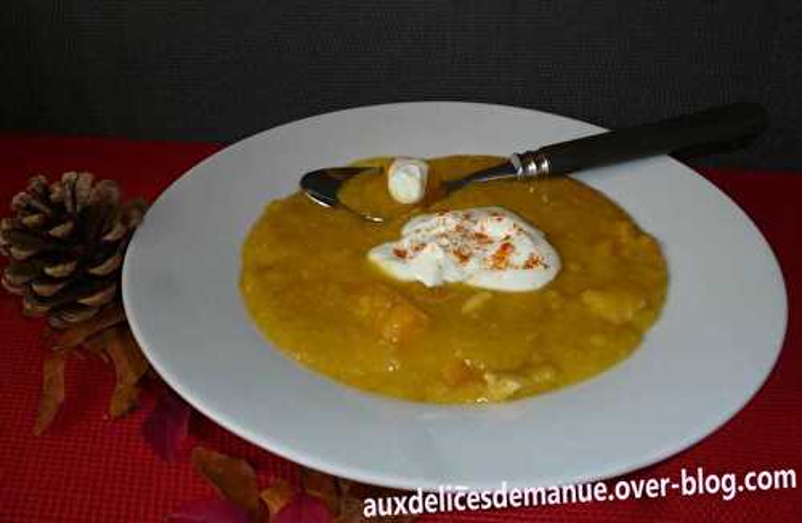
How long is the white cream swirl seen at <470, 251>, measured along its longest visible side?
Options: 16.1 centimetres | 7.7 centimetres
7.7 centimetres
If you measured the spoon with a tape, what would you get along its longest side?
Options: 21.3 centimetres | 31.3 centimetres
21.3 centimetres
